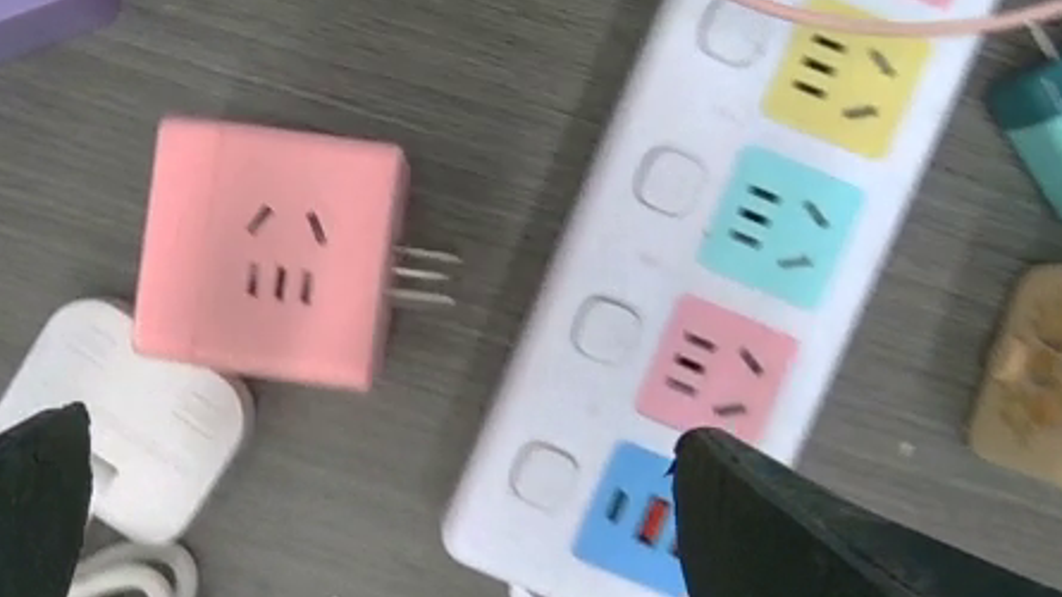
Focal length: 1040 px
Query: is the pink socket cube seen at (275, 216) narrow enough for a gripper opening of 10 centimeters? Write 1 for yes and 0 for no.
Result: 1
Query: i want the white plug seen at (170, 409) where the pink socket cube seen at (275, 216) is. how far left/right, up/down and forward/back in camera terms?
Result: 3.5 centimeters to the right, 5.0 centimeters up, 4.7 centimeters back
